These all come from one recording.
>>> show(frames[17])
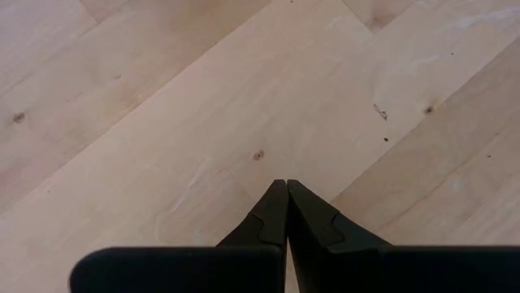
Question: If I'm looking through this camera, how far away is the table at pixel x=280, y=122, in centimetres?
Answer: approximately 12.6 cm

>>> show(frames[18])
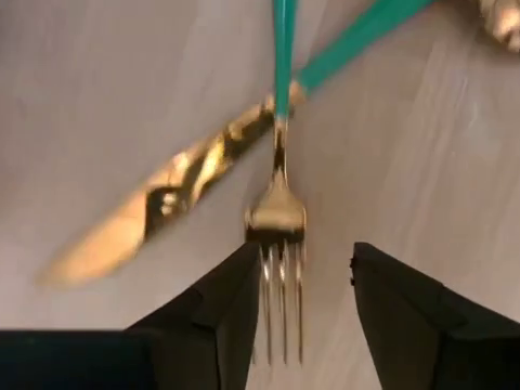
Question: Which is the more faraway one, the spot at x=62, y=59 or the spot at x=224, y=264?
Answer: the spot at x=62, y=59

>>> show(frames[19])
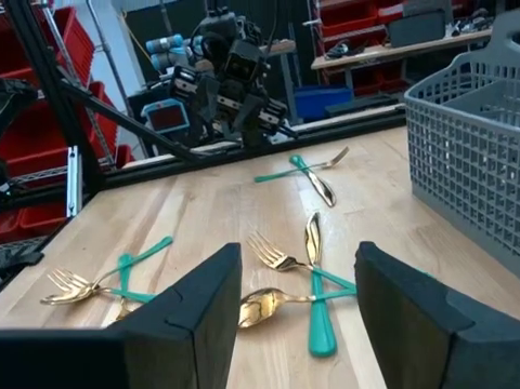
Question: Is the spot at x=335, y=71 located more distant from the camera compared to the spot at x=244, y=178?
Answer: yes

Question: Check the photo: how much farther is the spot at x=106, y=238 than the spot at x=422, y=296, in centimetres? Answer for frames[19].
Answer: approximately 48.2 cm

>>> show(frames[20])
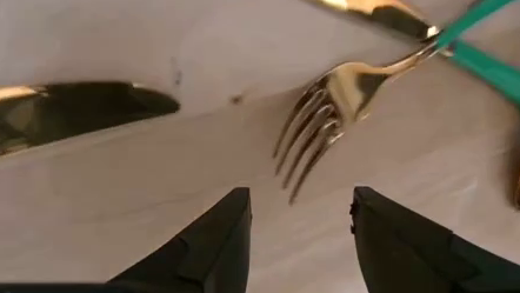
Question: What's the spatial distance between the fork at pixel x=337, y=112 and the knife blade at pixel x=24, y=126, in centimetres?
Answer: approximately 11.0 cm

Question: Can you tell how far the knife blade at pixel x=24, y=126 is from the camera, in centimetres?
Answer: approximately 11.2 cm

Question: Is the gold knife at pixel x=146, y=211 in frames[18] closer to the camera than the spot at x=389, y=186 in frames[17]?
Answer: no

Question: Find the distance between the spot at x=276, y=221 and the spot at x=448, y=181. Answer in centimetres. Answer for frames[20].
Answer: approximately 9.7 cm

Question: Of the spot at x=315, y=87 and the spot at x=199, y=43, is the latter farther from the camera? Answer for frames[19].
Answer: no

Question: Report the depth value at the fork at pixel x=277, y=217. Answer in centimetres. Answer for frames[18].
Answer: approximately 14.8 cm

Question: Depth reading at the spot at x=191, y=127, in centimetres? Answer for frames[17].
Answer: approximately 12.6 cm

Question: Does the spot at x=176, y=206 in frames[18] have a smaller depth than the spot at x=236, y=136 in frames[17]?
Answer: no

